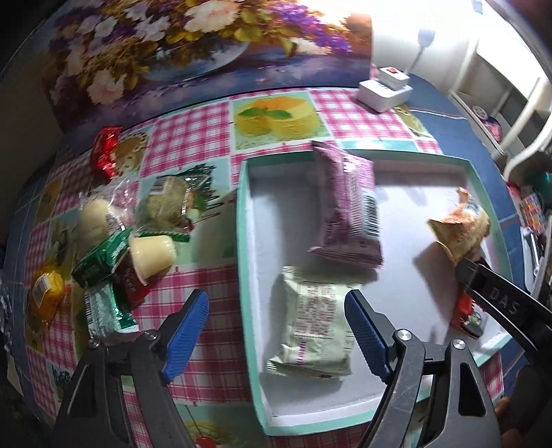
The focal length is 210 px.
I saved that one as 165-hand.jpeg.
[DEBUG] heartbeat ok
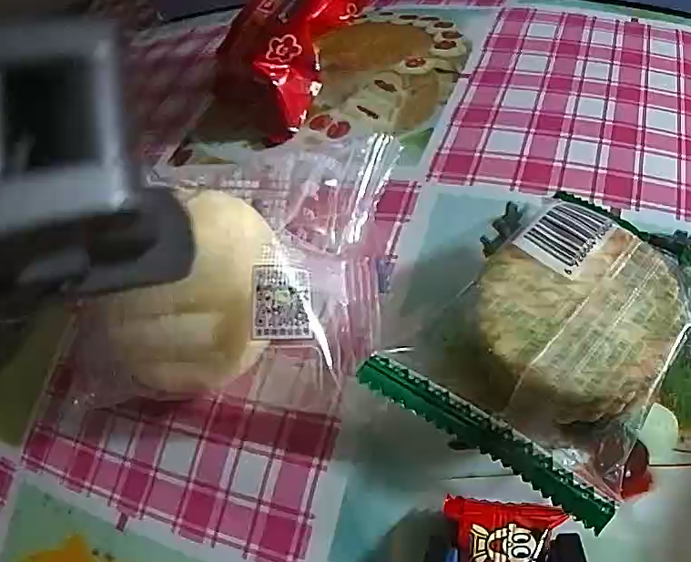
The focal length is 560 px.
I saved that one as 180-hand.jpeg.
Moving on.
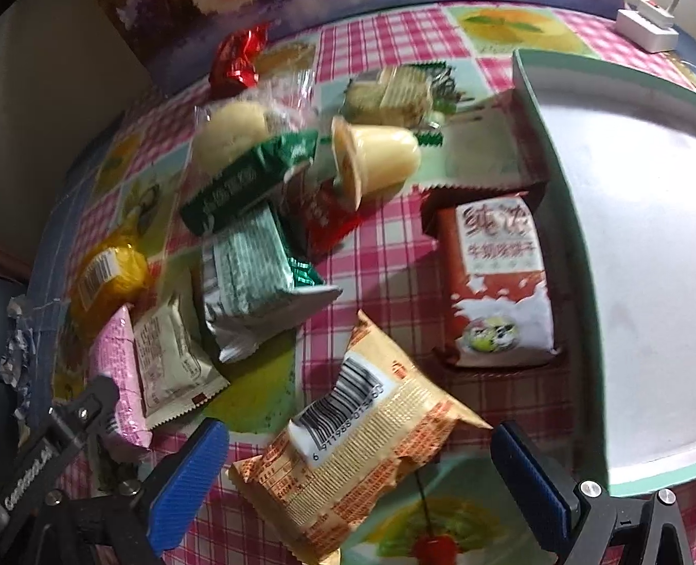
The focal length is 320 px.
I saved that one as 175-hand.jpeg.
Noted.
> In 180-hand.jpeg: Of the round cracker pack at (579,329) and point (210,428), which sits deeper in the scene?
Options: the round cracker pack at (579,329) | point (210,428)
point (210,428)
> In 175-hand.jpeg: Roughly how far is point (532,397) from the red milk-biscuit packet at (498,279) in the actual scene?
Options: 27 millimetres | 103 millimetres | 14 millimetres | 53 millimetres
53 millimetres
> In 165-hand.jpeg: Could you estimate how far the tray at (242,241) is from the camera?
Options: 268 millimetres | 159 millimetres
159 millimetres
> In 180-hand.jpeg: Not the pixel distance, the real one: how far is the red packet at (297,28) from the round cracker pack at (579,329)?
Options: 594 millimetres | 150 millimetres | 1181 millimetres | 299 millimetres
150 millimetres
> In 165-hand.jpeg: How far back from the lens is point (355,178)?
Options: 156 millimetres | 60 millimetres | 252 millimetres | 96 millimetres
156 millimetres
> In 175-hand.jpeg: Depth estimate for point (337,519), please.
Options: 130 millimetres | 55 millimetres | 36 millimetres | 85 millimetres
85 millimetres
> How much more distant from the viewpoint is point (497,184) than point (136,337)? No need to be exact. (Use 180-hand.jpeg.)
28 millimetres.
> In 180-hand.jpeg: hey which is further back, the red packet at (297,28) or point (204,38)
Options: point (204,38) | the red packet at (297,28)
point (204,38)
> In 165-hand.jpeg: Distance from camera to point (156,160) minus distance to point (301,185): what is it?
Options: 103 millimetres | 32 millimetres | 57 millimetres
32 millimetres
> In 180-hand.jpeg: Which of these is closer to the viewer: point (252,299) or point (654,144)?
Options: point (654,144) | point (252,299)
point (252,299)
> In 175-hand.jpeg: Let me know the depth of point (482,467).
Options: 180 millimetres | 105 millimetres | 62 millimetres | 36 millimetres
105 millimetres
